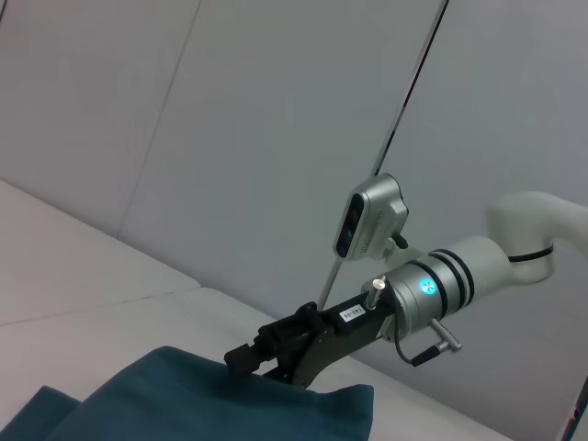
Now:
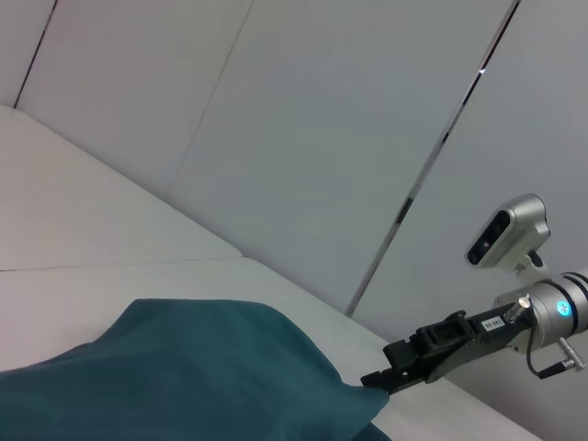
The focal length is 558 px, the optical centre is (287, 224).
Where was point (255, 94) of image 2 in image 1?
[199, 125]
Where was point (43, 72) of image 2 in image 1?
out of view
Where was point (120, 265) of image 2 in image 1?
[74, 313]
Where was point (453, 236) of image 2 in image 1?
hidden
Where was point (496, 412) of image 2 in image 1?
[458, 413]
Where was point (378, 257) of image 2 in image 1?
[333, 274]
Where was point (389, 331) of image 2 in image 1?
hidden
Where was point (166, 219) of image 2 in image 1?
[120, 257]
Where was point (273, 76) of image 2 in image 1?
[214, 107]
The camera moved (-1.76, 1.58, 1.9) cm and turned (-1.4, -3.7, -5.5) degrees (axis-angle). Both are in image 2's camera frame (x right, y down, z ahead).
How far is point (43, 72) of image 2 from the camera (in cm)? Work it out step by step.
Same point in image 1: out of view, so can't triangulate
Depth ≈ 107.8 cm
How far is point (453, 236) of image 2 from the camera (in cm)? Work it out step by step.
Same point in image 1: hidden, so can't triangulate
Depth ≈ 80.6 cm
